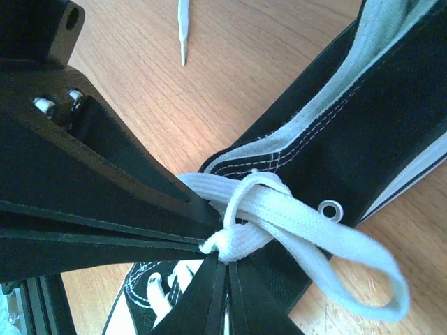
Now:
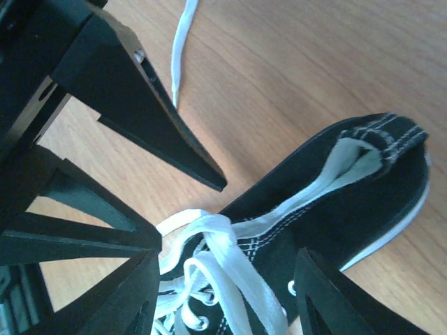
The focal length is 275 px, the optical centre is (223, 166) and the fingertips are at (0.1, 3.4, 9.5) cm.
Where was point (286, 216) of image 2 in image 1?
[311, 124]
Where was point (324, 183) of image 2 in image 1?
[358, 62]
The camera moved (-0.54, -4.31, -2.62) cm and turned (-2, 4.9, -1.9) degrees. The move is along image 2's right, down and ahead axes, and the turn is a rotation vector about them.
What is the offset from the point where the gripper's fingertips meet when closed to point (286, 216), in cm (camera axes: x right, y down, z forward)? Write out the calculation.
In image 1: (311, 124)
Lens distortion: small
Without the rotation = (311, 124) rotated by (2, -4.9, 1.9) degrees = (288, 118)
Parallax in y = 118 - 216 = -98 px
Pixels from centre = 118 - 166 = -48 px
Depth = (focal length · move down - pixels from centre · move ahead) / parallax = (275 · (-4.31) - (-48) · (-2.62)) / (-98) = (-1185.25 - 125.76) / (-98) = -1311.01 / (-98) = 13.4 cm
Right of the camera = (x - centre x) · depth / focal length = (286 - 223) · 13.4 / 275 = 3.1 cm
Down from the camera = (y - centre y) · depth / focal length = (216 - 166) · 13.4 / 275 = 2.4 cm
Offset = (right, down, depth) - fingertips = (3.1, 2.4, 13.4) - (0.1, 3.4, 9.5) = (3.0, -1.0, 3.9) cm
Between the fingers? no
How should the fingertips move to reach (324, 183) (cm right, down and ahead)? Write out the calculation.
In image 1: (358, 62)
Lens distortion: small
Without the rotation = (358, 62) rotated by (2, -4.9, 1.9) degrees = (335, 59)
Parallax in y = 59 - 183 = -124 px
Pixels from centre = 59 - 166 = -107 px
Depth = (focal length · move down - pixels from centre · move ahead) / parallax = (275 · (-4.31) - (-107) · (-2.62)) / (-124) = (-1185.25 - 280.34) / (-124) = -1465.59 / (-124) = 11.8 cm
Right of the camera = (x - centre x) · depth / focal length = (324 - 223) · 11.8 / 275 = 4.3 cm
Down from the camera = (y - centre y) · depth / focal length = (183 - 166) · 11.8 / 275 = 0.7 cm
Offset = (right, down, depth) - fingertips = (4.3, 0.7, 11.8) - (0.1, 3.4, 9.5) = (4.2, -2.7, 2.3) cm
Between the fingers? no
